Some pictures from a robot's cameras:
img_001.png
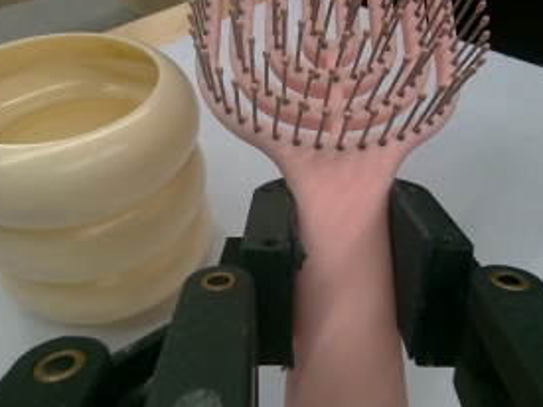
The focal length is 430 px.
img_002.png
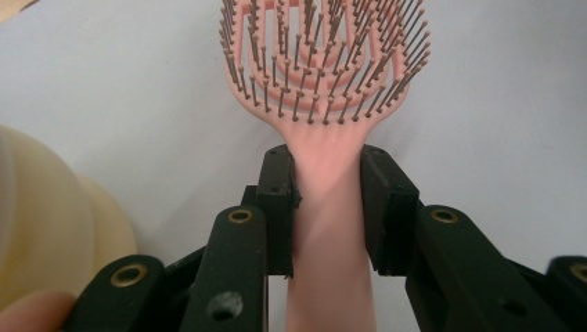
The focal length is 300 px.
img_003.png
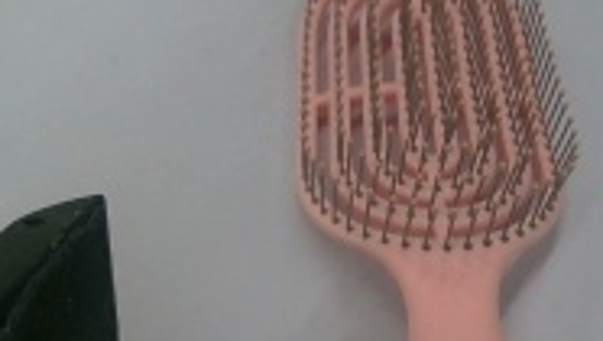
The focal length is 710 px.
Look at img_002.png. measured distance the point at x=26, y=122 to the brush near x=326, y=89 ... 0.181 m
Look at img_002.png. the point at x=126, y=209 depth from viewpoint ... 0.148 m
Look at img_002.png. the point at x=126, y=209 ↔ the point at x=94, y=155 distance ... 0.040 m
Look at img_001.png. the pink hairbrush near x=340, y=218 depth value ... 0.088 m
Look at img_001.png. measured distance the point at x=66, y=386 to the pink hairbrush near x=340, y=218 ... 0.055 m
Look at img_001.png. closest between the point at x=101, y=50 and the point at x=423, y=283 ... the point at x=423, y=283
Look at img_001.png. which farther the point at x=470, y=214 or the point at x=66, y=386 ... the point at x=470, y=214
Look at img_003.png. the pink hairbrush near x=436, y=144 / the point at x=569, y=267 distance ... 0.047 m
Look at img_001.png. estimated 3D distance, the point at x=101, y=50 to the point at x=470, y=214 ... 0.221 m
